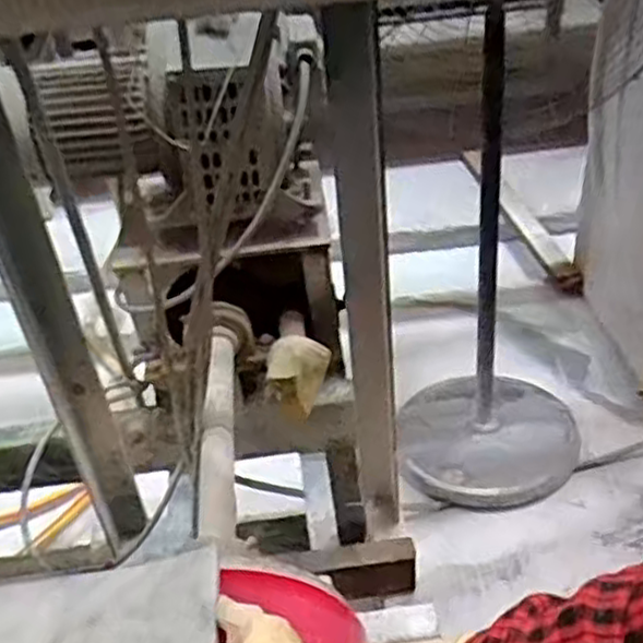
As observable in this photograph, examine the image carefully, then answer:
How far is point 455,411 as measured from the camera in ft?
5.87

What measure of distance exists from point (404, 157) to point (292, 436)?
151.4 cm

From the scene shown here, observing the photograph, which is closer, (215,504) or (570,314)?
(215,504)

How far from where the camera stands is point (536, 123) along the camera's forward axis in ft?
5.12

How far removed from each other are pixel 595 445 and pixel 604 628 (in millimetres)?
1505

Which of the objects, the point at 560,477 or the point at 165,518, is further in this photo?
the point at 560,477

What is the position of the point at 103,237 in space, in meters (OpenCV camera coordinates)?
(-0.356, -0.135, 1.342)

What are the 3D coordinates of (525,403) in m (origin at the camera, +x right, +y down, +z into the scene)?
(0.463, 0.186, 1.790)

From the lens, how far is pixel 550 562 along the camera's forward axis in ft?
4.89

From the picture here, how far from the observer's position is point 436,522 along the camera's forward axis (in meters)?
1.58

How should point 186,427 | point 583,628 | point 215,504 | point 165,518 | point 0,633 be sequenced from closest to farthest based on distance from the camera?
point 583,628
point 0,633
point 215,504
point 186,427
point 165,518

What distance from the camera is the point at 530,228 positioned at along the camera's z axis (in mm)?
2328

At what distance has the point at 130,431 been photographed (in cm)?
123.4

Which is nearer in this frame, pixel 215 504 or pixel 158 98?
pixel 215 504

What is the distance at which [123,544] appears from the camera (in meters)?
1.12

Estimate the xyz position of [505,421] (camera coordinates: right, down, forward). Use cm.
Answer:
(40.1, 21.9, 171.3)

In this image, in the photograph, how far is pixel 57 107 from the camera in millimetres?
1085

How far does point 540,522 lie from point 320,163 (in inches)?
33.45

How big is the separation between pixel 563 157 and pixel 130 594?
2.51 metres

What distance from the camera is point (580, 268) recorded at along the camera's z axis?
2214mm

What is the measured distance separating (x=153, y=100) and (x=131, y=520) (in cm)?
56.1

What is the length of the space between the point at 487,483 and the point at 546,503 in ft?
0.41

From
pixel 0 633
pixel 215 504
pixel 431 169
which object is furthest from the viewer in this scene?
pixel 431 169
